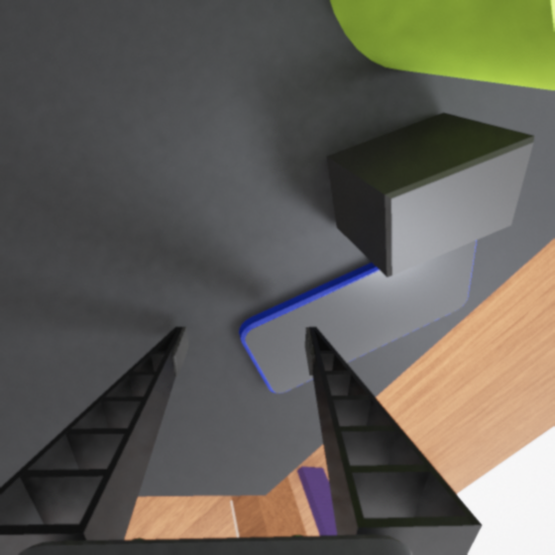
How far is the phone beyond where the jaws currently end, along the gripper axis (centimetres)? Reply in plain English.
=> To be level with the phone, the gripper must still advance 2.9 cm.
What's the distance to the block from the camera position (centimetres)? Reply in plain English.
=> The distance from the camera to the block is 11.0 cm.
Along the gripper frame's vertical axis, how far is the block from where the gripper points (centimetres)? Reply in plain English.
=> Looking through the wrist camera, the vertical separation between the gripper's forward line and the block is 8.0 cm up.
Work out how much the end effector should move sideways and vertically to point at the spot at x=336, y=272. In centimetres, please. Reply in plain English.
=> You point straight at the spot at x=336, y=272 after moving 5.0 cm right and 2.3 cm up.
